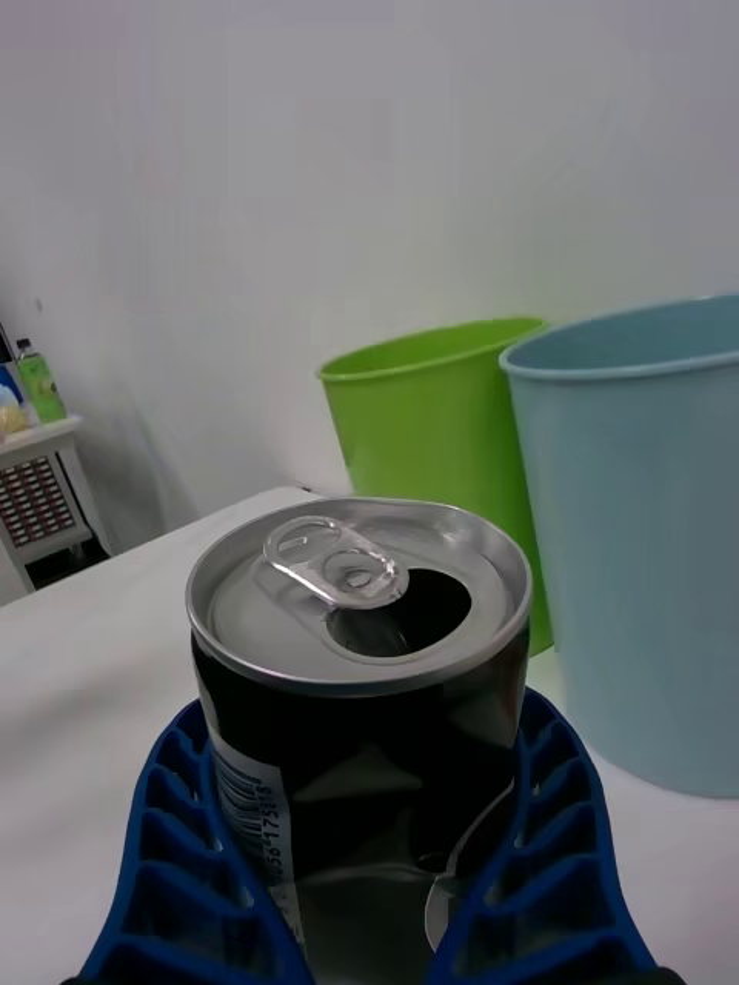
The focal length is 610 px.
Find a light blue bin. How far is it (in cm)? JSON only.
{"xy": [631, 453], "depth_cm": 23.9}
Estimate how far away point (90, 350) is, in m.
1.450
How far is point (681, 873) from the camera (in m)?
0.266
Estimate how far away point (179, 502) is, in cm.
138.0
